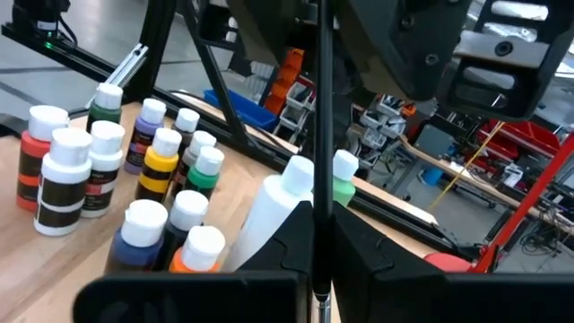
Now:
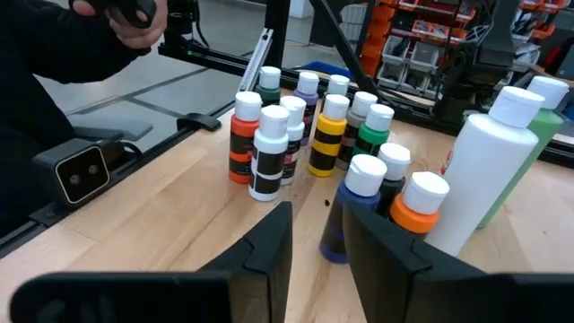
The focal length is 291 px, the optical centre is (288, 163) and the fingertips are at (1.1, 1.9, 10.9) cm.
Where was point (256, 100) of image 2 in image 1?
[55, 120]
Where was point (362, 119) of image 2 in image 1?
[195, 160]
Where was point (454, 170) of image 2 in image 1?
[249, 223]
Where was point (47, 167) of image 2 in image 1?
out of view
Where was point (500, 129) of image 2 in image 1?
[281, 193]
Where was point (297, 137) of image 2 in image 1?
[110, 168]
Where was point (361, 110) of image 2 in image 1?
[197, 151]
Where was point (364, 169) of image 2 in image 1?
[136, 218]
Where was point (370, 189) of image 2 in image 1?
[147, 240]
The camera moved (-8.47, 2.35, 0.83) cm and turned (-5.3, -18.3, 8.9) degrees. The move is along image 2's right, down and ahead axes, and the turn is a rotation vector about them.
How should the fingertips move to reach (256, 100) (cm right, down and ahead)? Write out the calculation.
Same point in image 1: (55, 120)
Lens distortion: small
Corrected for the turn = (55, 120) rotated by (5.3, 18.3, -8.9) degrees = (173, 126)
Parallax in x = 173 - 256 = -83 px
Pixels from centre = 173 - 288 = -115 px
Depth = (focal length * move right - pixels from centre * move ahead) / parallax = (291 * (-8.47) - (-115) * 0.83) / (-83) = (-2464.77 - (-95.45)) / (-83) = -2369.32 / (-83) = 28.5 cm
Right of the camera = (x - centre x) * depth / focal length = (256 - 288) * 28.5 / 291 = -3.1 cm
Down from the camera = (y - centre y) * depth / focal length = (100 - 163) * 28.5 / 291 = -6.2 cm
Offset = (right, down, depth) - fingertips = (-3.1, -6.2, 28.5) - (1.1, 1.9, 10.9) = (-4.2, -8.1, 17.6) cm
Is that point where the fingertips would close? no
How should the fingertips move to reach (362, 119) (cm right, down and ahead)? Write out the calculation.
Same point in image 1: (195, 160)
Lens distortion: small
Corrected for the turn = (195, 160) rotated by (5.3, 18.3, -8.9) degrees = (289, 140)
Parallax in x = 289 - 362 = -73 px
Pixels from centre = 289 - 288 = 1 px
Depth = (focal length * move right - pixels from centre * move ahead) / parallax = (291 * (-8.47) - 1 * 0.83) / (-73) = (-2464.77 - 0.83) / (-73) = -2465.6 / (-73) = 33.8 cm
Right of the camera = (x - centre x) * depth / focal length = (362 - 288) * 33.8 / 291 = 8.6 cm
Down from the camera = (y - centre y) * depth / focal length = (119 - 163) * 33.8 / 291 = -5.1 cm
Offset = (right, down, depth) - fingertips = (8.6, -5.1, 33.8) - (1.1, 1.9, 10.9) = (7.5, -7.0, 22.9) cm
Is that point where the fingertips would close? no
